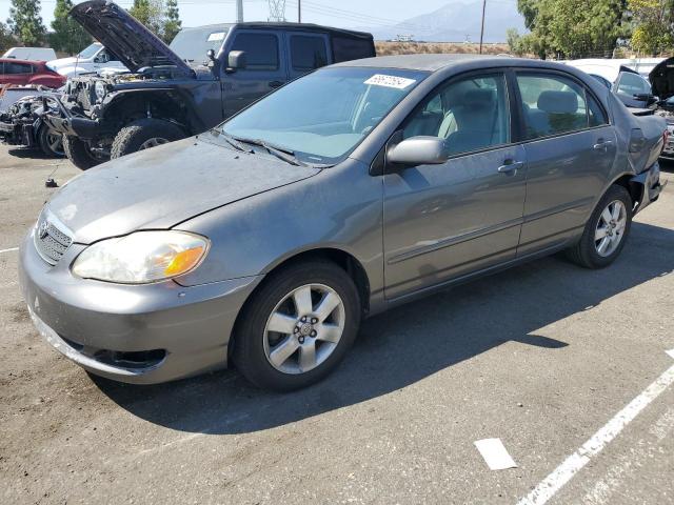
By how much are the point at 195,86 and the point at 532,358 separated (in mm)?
5691

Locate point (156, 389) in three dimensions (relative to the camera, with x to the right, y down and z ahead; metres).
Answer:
(-0.94, 0.71, 3.00)

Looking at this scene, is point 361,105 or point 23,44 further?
point 23,44

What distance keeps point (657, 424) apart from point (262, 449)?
1889mm

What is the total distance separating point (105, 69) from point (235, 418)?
27.0ft

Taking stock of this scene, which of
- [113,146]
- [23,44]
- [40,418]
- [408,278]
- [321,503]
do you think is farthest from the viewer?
[23,44]

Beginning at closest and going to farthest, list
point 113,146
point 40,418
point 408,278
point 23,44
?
point 40,418, point 408,278, point 113,146, point 23,44

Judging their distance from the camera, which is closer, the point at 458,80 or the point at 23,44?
the point at 458,80

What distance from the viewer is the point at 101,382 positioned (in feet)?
10.0

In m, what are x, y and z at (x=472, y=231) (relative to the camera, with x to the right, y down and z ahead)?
(0.84, -0.13, 3.58)

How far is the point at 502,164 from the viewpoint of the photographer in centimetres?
366

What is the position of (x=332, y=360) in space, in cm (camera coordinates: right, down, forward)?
(-3, 58, 308)

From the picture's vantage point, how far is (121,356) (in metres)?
2.61

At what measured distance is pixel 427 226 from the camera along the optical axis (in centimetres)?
330

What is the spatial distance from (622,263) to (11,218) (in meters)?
6.12

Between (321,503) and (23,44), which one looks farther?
(23,44)

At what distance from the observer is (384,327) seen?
3.74m

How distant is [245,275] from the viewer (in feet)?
8.58

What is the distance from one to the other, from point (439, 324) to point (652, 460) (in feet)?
4.95

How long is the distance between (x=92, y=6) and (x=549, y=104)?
228 inches

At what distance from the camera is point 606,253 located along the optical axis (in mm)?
4789

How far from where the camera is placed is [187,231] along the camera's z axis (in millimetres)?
2568

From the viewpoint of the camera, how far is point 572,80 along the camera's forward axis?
14.3ft
